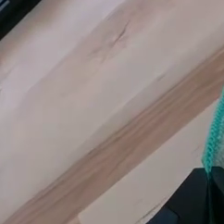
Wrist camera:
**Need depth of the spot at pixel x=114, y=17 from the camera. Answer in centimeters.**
25.6cm

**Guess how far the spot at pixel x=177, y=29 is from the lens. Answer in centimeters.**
21.0cm

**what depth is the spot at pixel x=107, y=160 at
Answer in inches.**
8.0in

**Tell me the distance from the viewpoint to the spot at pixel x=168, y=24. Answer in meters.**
0.217m

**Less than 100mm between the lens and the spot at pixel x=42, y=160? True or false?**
false

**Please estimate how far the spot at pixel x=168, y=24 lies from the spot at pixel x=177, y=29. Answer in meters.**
0.010m

